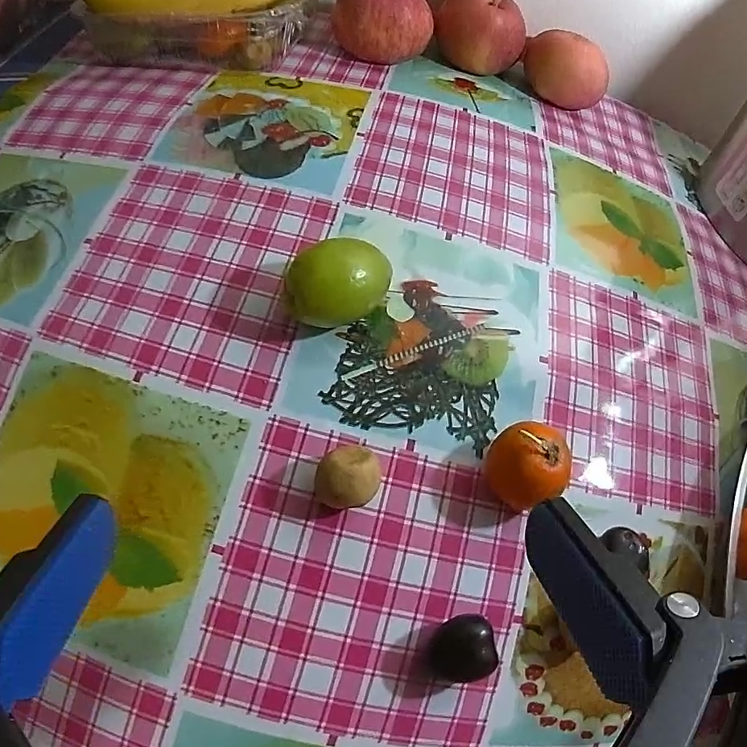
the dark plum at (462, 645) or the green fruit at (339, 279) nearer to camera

The dark plum

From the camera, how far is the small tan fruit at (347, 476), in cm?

17.8 centimeters

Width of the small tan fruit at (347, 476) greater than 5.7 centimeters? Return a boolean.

False

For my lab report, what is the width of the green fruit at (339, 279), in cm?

4.7 centimeters

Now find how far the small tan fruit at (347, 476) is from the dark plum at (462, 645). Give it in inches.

3.1 inches

